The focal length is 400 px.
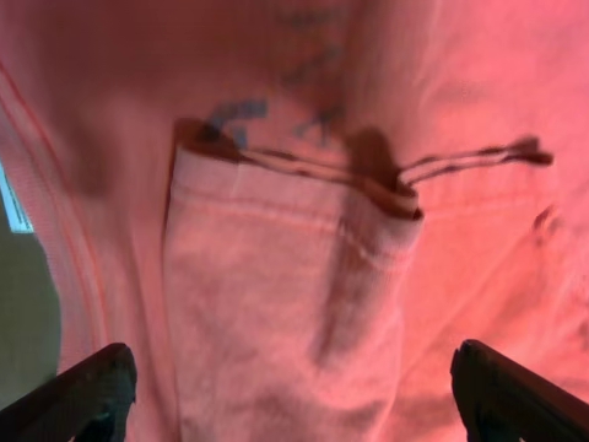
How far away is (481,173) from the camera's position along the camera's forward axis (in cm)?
15.8

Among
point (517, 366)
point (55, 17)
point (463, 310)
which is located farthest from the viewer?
point (463, 310)

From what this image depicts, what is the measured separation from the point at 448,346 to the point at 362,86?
0.12 metres

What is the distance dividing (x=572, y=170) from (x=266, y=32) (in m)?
0.13

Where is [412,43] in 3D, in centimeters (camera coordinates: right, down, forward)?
(4.2, -6.3, 14.1)

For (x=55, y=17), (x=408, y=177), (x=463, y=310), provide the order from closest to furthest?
1. (x=55, y=17)
2. (x=408, y=177)
3. (x=463, y=310)

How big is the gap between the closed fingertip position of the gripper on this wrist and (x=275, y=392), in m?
0.09

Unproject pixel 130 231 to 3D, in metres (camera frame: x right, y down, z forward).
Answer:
(-0.060, 0.004, 0.147)

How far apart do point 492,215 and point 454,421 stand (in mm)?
103

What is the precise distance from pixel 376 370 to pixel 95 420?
0.420ft

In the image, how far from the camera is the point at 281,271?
159 millimetres

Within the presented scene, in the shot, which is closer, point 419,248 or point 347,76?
point 347,76

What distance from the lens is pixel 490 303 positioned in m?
0.18

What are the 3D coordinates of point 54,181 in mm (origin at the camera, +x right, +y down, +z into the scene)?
(-84, -14, 138)

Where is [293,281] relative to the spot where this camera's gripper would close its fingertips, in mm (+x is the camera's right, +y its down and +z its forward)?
(1, -9, 66)

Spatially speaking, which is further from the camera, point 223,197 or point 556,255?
point 556,255

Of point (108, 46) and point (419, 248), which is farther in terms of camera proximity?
point (419, 248)

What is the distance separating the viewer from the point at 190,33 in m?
0.13

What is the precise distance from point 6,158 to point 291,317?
4.66 inches

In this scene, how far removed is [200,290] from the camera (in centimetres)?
15.7

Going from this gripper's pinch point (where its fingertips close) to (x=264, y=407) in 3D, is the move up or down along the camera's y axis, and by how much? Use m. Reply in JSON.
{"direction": "down", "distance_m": 0.049}

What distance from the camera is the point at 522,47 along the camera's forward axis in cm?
14.6

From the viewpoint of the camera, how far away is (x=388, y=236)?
0.16m

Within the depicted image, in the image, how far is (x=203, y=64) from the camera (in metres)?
0.13

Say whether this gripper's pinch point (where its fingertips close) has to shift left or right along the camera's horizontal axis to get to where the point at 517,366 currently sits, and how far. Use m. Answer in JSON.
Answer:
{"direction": "right", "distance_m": 0.044}

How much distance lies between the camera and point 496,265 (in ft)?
0.56
